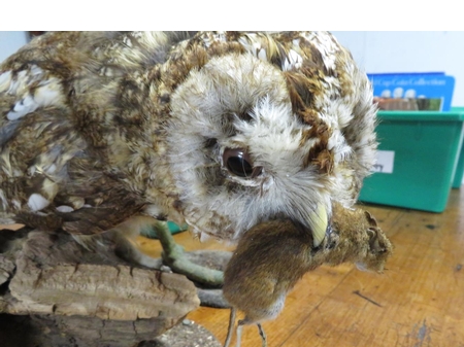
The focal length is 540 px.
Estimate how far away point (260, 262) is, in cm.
25.4
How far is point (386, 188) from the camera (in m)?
0.67
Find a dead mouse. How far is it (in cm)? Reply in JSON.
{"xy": [290, 262], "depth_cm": 25.5}
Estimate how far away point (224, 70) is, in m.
0.24
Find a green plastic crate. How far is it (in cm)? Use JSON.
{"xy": [421, 157], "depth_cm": 62.6}
